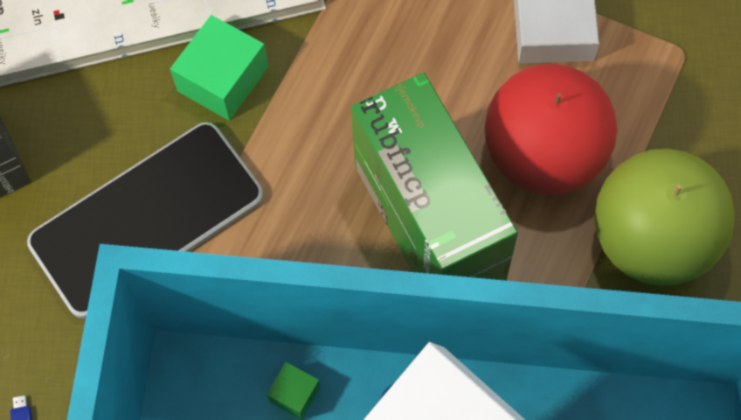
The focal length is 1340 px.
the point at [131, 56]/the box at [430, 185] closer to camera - The box at [430, 185]
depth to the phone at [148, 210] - 33.4 inches
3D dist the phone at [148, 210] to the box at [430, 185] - 7.7 inches
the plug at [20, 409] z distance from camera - 31.8 inches
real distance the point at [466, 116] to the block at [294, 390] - 8.6 inches
